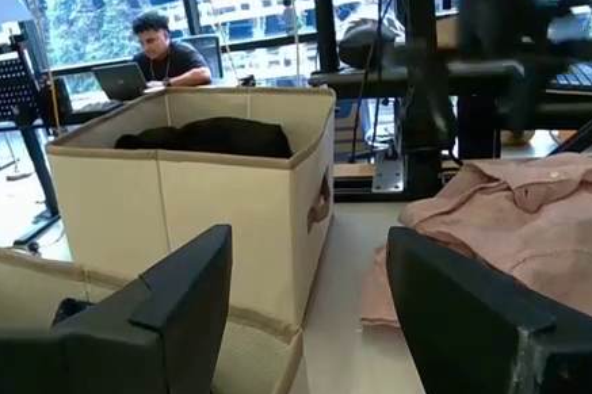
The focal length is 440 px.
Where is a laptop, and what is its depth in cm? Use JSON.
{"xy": [119, 77], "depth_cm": 262.2}
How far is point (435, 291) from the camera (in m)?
0.078
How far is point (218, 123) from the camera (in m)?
0.660
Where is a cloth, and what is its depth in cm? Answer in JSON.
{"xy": [571, 222], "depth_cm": 43.9}
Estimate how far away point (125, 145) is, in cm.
60.6
